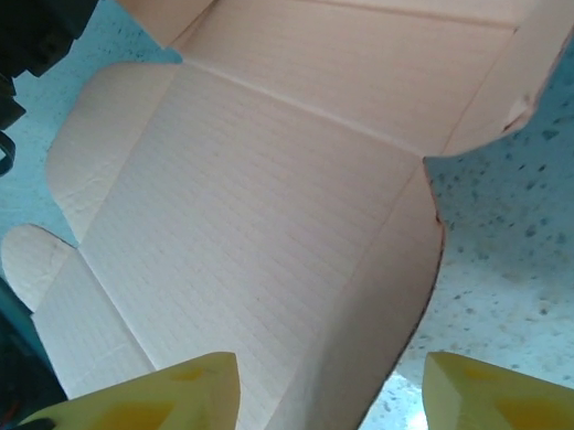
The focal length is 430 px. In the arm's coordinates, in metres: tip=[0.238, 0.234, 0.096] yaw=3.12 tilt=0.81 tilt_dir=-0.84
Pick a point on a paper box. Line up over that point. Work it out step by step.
Paper box: at (240, 186)
Spot straight below the gripper: (463, 320)
Offset right in the image ~ -0.055 m
Offset up in the image ~ 0.050 m
Image right, in the arm's axes = (cos(yaw), sin(yaw)) = (cos(3.12), sin(3.12)) = (-1.000, 0.022)
Image up, in the arm's axes = (-sin(yaw), cos(yaw)) = (-0.022, -1.000)
Move = offset right * image right + offset up * image up = -0.055 * (-1.000, 0.022) + 0.050 * (-0.022, -1.000) = (0.054, -0.051) m
Target = tip + move = (0.238, 0.234) + (0.054, -0.051) = (0.292, 0.183) m
Length of the move = sqrt(0.054**2 + (-0.051)**2) = 0.074 m
Lined up already (within 0.02 m)? 0.074 >= 0.02, so no
